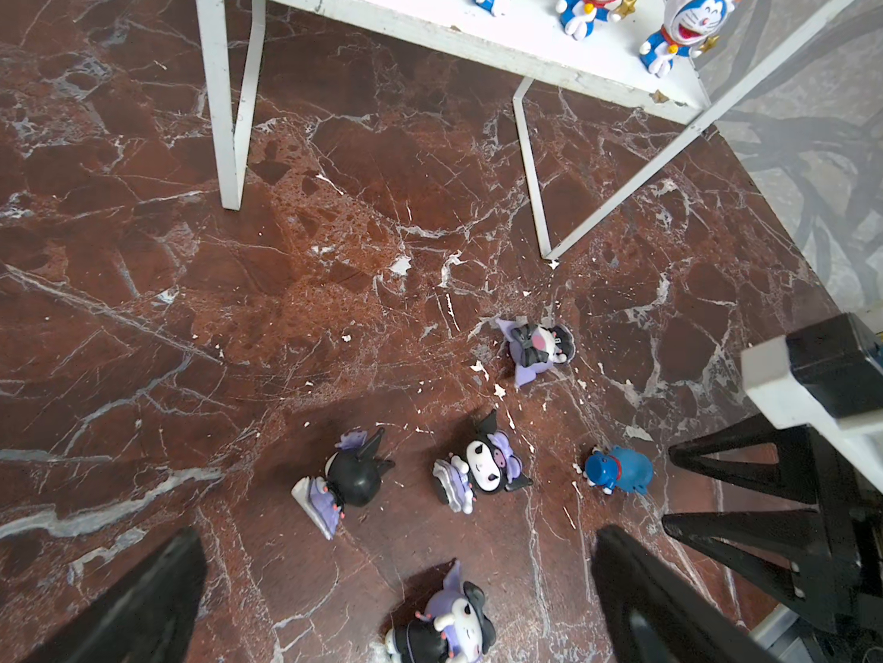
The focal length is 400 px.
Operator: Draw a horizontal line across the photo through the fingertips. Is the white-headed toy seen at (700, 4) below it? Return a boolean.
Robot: False.
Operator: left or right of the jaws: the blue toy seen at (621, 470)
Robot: Right.
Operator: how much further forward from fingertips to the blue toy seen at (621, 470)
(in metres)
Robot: 0.156 m.
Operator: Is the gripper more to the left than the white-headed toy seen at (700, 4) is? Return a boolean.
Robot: True
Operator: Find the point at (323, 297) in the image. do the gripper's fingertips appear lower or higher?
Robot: Lower.
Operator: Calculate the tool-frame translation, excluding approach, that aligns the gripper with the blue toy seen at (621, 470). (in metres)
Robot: Right: 0.167 m, then down: 0.138 m.
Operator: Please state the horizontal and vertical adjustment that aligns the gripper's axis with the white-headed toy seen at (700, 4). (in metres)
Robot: Right: 0.161 m, then up: 0.132 m.
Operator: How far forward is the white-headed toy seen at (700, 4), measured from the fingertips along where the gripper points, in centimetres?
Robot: 19.3 cm.
